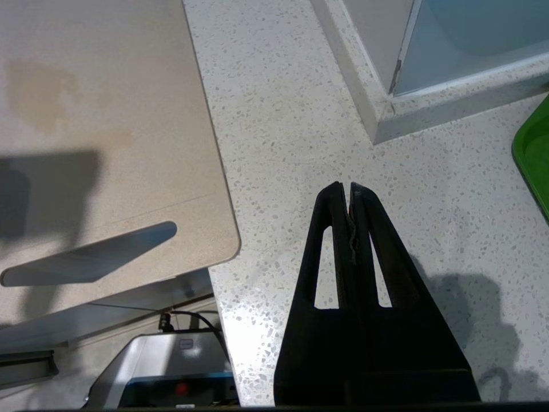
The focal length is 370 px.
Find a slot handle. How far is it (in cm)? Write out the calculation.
Location: (88, 261)
Endpoints: (11, 287), (169, 239)
Apparent size = √((169 − 11)² + (287 − 239)²) = 165 px
Physical size ≈ 13.9 cm
Depth = focal length × physical size ÷ apparent size = 370 × 13.9 ÷ 165 = 31.2 cm
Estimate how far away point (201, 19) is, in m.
0.419
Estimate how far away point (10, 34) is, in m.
0.411
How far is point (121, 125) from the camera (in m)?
0.364
